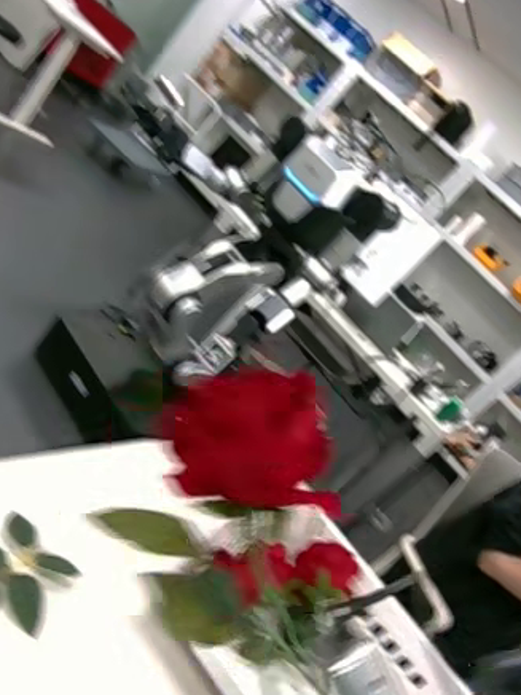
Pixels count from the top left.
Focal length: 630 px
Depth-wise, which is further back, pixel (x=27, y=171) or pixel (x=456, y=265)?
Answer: Pixel (x=456, y=265).
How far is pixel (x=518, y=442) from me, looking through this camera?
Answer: 491 cm.
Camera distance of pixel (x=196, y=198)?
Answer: 672 cm.
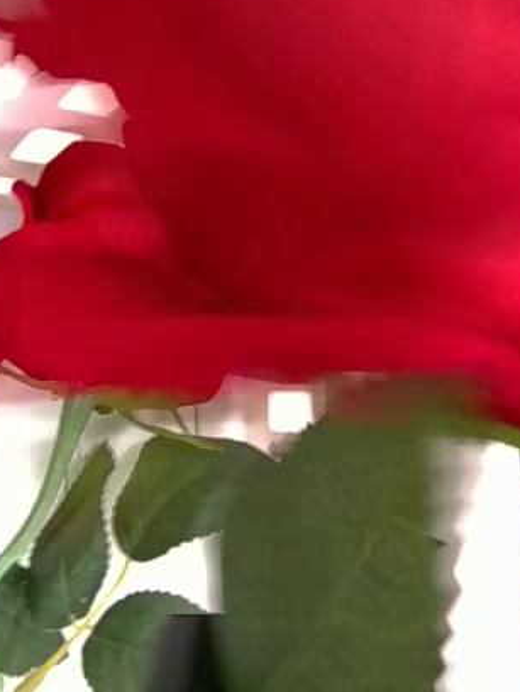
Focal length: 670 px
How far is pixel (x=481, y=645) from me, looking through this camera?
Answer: 20 cm.
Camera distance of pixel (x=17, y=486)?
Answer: 22 cm.
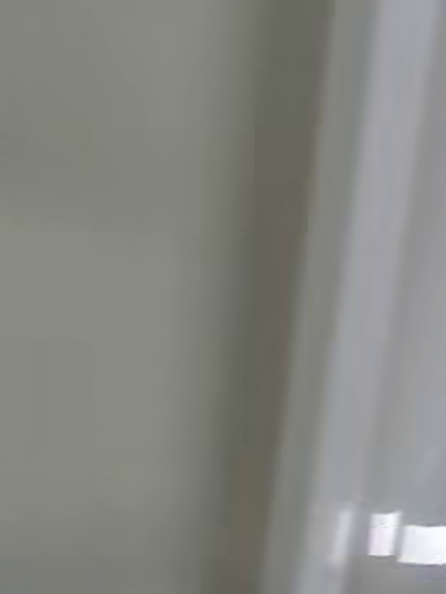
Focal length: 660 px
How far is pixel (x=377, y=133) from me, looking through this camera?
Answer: 18 cm.
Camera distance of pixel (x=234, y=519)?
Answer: 20 cm.
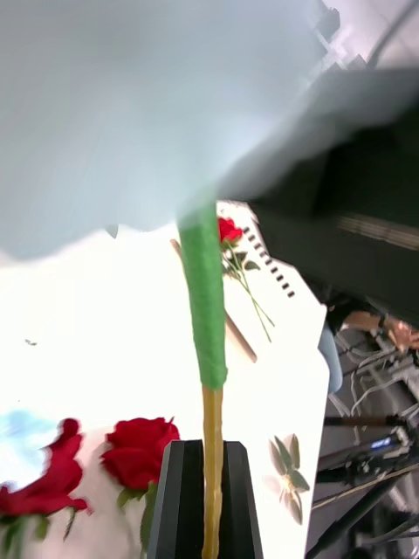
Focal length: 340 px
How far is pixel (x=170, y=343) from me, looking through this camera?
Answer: 52 cm.
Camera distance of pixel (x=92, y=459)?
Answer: 33 cm.
